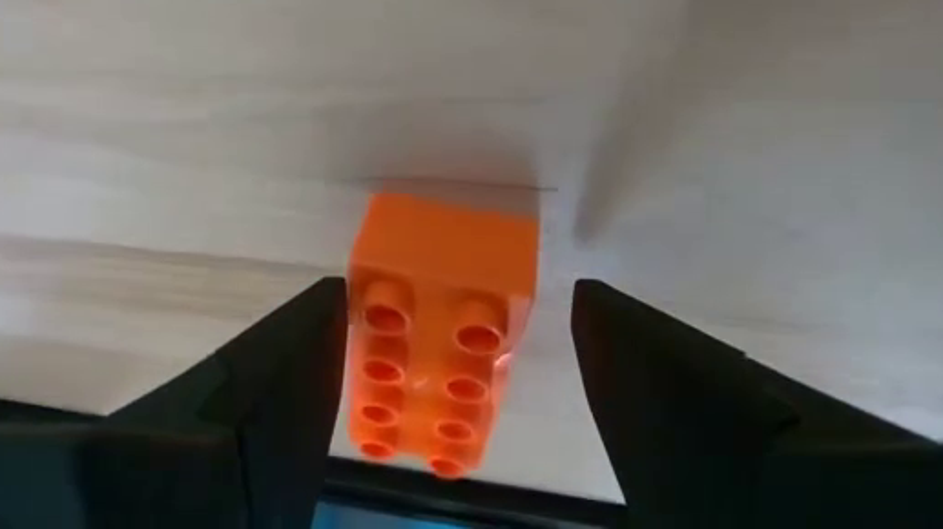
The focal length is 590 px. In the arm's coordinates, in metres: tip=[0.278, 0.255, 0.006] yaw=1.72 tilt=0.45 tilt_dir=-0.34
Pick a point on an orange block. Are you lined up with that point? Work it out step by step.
Orange block: pixel (438, 334)
Spot straight below the gripper: (467, 296)
Gap right in the image ≈ -0.004 m
Gap up in the image ≈ 0.001 m
Image right, in the arm's axes = (cos(yaw), sin(yaw)) = (cos(1.72), sin(1.72)) = (-0.149, 0.989)
Image up, in the arm's axes = (-sin(yaw), cos(yaw)) = (-0.989, -0.149)
Move = gap right × image right + gap up × image up = -0.004 × (-0.149, 0.989) + 0.001 × (-0.989, -0.149) = (0.000, -0.004) m
Goal = tip + move = (0.278, 0.255) + (0.000, -0.004) = (0.278, 0.251) m
Length of the move = √(0.000² + (-0.004)²) = 0.004 m
Lined up (within 0.02 m)? 0.004 < 0.02, so yes
